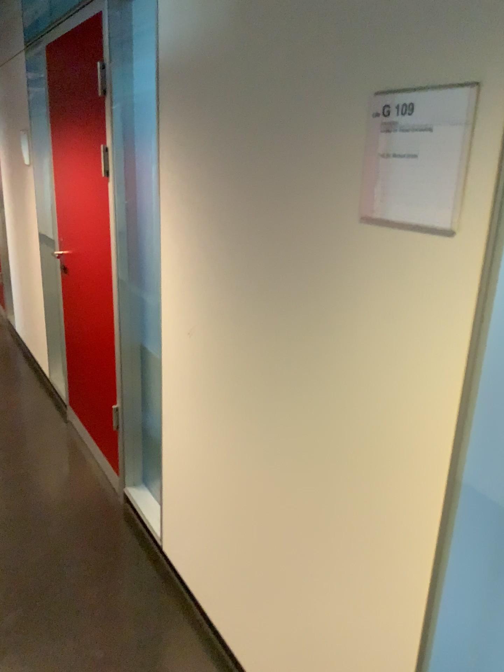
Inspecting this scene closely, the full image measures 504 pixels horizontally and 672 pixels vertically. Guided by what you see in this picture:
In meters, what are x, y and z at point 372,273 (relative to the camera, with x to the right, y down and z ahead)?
(0.23, -0.10, 1.03)

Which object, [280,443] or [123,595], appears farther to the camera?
[123,595]

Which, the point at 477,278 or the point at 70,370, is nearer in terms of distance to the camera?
the point at 477,278

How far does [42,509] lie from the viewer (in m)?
2.56

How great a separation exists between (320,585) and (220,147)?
1122 mm

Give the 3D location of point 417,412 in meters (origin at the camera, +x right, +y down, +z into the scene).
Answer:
(0.29, 0.15, 0.97)

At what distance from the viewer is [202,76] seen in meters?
1.51

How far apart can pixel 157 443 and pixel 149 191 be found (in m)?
1.07

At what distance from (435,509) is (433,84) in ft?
2.32

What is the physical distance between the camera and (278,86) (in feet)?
3.98

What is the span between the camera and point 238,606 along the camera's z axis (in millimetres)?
1706

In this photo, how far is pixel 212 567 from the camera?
1.85m

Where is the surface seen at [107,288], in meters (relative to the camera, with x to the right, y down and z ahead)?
(-0.64, -0.18, 2.47)

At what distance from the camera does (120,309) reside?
8.02 feet

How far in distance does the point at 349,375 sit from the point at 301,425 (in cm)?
22

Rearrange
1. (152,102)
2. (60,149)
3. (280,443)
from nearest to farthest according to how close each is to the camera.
(280,443) → (152,102) → (60,149)

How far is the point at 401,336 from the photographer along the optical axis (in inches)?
38.9

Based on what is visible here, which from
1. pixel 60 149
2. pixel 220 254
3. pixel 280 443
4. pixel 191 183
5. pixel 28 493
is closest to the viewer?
pixel 280 443

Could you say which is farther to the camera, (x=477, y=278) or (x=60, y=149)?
(x=60, y=149)

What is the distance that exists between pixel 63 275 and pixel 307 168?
2371 mm

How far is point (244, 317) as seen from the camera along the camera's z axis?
1452 millimetres

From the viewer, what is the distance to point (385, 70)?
3.10ft

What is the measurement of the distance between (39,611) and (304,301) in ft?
5.19
